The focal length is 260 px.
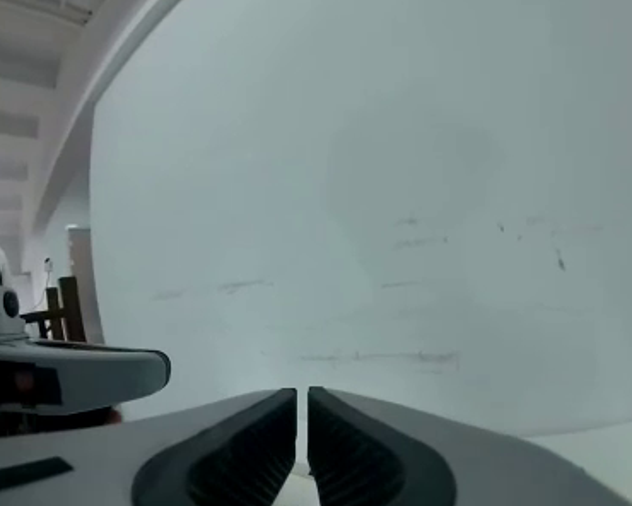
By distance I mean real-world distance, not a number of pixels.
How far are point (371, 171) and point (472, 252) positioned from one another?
0.20 m

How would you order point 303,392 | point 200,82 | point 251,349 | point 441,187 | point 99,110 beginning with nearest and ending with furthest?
point 441,187 → point 303,392 → point 251,349 → point 200,82 → point 99,110

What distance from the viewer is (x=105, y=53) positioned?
91.7 cm

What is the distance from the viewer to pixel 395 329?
1.272 feet

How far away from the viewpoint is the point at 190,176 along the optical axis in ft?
2.00

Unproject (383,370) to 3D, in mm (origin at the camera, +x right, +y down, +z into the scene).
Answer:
(112, 191, 394)

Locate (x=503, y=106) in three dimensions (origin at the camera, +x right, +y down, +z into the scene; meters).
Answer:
(0.278, -0.216, 0.310)

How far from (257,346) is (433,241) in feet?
1.29

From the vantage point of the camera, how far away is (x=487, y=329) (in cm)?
32.6

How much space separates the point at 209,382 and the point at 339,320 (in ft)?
1.36

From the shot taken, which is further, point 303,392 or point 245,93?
point 245,93

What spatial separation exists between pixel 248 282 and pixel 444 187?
0.40 metres

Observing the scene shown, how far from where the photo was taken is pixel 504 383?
1.013ft

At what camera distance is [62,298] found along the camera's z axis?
1530mm

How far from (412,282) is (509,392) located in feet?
0.74

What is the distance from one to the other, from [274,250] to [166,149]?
503 mm

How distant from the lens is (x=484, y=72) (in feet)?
1.04

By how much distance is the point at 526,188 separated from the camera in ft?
0.99

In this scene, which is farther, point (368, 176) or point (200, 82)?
point (200, 82)

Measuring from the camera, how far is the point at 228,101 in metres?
0.55

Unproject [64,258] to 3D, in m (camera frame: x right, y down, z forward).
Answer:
(-3.818, 0.058, 2.922)

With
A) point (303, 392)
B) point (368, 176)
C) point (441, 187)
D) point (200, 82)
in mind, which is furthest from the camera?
point (200, 82)

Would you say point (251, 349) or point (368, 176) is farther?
point (251, 349)
